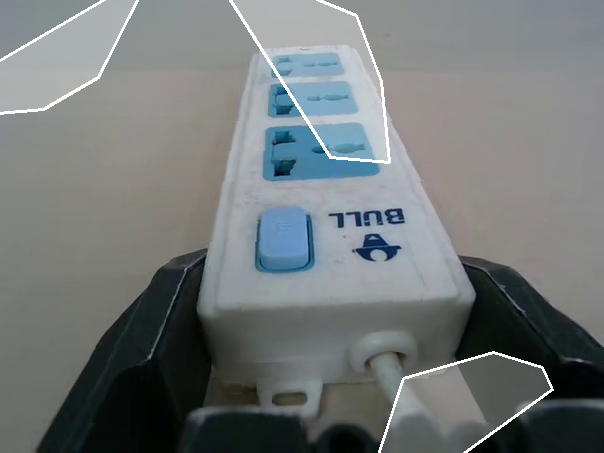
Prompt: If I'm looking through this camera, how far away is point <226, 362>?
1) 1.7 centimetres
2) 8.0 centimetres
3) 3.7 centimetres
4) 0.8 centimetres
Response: 2)

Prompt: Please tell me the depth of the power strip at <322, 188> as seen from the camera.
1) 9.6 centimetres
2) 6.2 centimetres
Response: 1)

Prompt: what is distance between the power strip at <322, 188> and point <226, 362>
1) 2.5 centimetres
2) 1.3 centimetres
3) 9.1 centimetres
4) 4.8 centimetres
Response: 4)

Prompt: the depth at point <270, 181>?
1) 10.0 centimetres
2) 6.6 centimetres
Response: 1)

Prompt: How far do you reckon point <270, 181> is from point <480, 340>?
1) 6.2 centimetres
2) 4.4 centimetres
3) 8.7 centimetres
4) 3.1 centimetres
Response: 1)

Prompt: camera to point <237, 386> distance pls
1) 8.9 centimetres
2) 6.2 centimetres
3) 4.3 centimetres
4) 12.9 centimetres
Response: 1)

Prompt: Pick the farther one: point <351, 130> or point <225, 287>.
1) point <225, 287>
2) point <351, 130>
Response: 2)

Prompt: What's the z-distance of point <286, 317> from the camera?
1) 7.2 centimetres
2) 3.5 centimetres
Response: 1)

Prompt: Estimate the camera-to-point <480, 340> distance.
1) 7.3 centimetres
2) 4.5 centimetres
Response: 1)

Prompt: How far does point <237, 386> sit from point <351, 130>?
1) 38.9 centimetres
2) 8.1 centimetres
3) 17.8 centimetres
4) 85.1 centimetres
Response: 2)

